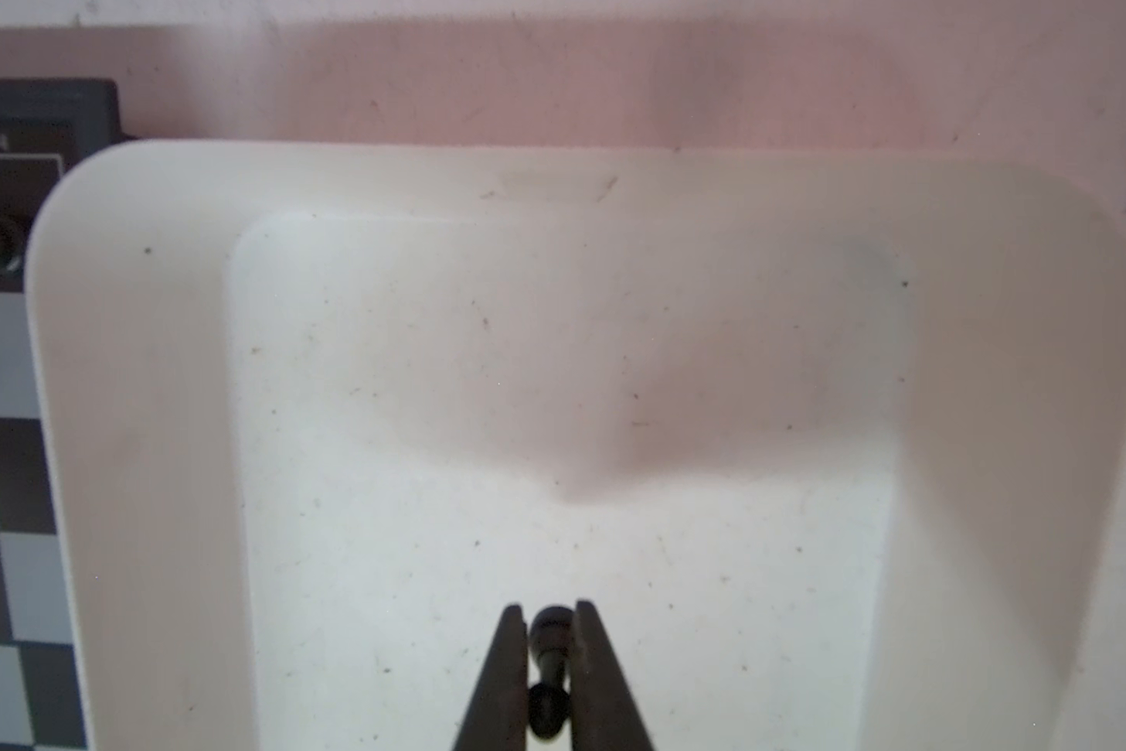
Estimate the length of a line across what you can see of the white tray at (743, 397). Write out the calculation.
True size ≈ 18.5 cm
Opposite edges: (53, 472), (1115, 472)
Size in pixels = 1115 - 53 = 1062 px
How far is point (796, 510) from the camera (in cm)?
12.9
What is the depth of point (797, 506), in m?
0.128
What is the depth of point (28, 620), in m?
0.129
